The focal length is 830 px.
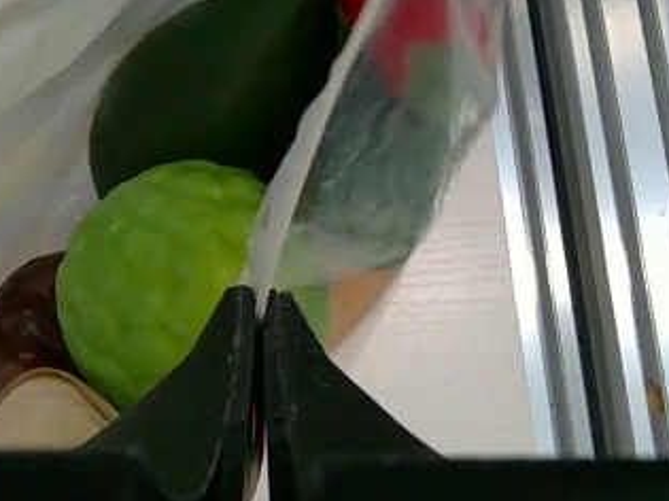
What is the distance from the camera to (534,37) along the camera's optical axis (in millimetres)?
397

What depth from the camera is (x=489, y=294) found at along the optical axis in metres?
0.365

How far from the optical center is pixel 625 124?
39.3cm

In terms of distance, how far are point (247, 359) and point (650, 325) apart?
0.309m

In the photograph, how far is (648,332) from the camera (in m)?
0.378

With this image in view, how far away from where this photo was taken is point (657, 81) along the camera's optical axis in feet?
1.318

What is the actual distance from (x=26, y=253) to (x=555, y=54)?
10.11 inches

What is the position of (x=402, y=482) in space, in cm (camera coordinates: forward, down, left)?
(3.4, 0.9, -0.3)

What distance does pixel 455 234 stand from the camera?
366mm

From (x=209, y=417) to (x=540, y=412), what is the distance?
294 millimetres

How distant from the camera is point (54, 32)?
13.23 inches

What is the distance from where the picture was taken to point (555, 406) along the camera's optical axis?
1.191 feet

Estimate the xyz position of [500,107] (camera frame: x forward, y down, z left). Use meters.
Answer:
(0.382, -0.066, -0.075)

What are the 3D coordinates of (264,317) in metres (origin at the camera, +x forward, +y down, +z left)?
(0.132, 0.011, 0.011)

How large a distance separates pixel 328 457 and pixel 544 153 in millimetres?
327

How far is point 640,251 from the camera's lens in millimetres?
384
